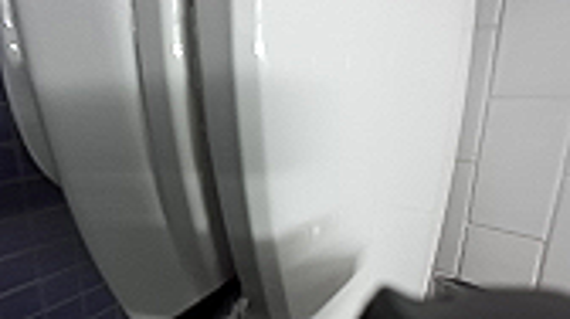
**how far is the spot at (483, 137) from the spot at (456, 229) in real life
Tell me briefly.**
Around 128 millimeters.

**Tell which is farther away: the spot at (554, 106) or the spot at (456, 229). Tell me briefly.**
the spot at (456, 229)

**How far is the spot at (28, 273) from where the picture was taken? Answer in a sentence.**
The depth is 440 millimeters.

